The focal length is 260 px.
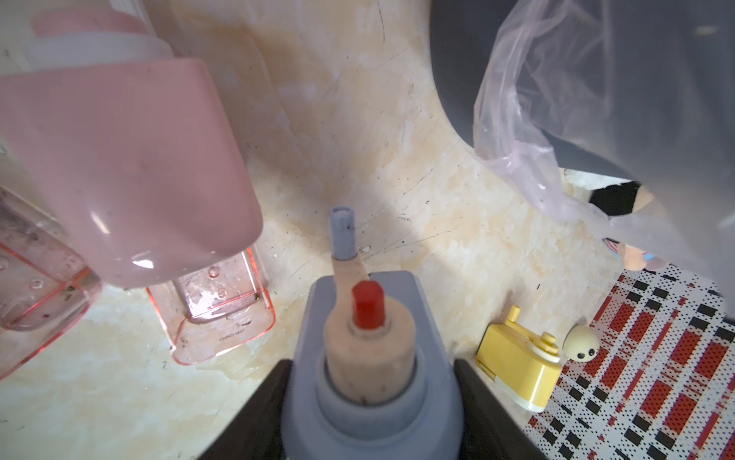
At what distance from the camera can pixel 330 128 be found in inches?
7.09

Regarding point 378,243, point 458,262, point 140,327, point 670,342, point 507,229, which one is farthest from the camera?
point 670,342

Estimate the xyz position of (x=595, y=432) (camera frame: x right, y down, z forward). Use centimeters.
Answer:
(48.0, 41.1, 55.1)

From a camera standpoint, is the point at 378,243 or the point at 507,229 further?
the point at 507,229

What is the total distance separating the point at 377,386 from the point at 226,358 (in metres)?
0.175

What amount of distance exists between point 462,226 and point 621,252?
0.288 meters

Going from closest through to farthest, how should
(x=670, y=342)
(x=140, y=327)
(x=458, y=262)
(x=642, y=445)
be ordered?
1. (x=140, y=327)
2. (x=458, y=262)
3. (x=642, y=445)
4. (x=670, y=342)

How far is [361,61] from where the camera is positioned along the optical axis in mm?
178

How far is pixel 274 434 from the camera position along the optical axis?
0.074 metres

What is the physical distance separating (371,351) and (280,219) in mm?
137

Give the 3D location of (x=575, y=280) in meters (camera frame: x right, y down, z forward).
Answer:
(0.368, 0.091, 0.467)

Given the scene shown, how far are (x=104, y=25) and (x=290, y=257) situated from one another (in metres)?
0.142

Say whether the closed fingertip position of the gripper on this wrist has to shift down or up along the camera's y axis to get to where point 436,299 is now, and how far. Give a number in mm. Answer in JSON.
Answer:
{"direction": "down", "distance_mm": 25}

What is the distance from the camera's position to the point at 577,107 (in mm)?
87

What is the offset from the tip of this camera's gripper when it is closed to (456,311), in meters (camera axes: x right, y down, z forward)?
(0.103, 0.045, 0.219)

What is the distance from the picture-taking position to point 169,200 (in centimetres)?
8.3

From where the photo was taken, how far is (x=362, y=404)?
6.5cm

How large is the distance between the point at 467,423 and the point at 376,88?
188 millimetres

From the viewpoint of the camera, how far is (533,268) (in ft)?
1.236

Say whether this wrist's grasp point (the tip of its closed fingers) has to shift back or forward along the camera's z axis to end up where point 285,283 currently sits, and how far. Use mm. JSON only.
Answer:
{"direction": "forward", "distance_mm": 101}

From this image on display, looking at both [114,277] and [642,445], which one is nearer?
[114,277]

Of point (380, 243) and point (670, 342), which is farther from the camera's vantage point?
point (670, 342)

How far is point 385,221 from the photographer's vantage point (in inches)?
8.87

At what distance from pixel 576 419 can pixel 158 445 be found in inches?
30.51

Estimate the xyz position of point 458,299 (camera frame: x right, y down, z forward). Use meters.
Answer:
(0.104, 0.080, 0.309)

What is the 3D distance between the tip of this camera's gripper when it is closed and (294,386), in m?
0.030

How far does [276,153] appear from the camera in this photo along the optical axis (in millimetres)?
168
